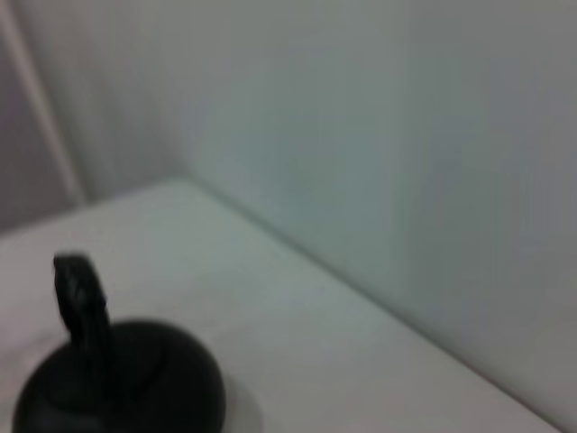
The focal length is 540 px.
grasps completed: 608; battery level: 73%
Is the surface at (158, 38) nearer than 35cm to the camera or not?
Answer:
No
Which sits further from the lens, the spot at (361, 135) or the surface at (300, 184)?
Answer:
surface at (300, 184)
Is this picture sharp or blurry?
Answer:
It is blurry, with soft edges throughout.
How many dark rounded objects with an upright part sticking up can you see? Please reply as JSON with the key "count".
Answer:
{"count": 1}
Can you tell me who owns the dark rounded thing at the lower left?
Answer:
I can't tell who owns it from the photo.
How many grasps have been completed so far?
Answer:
608 grasps have been completed so far.
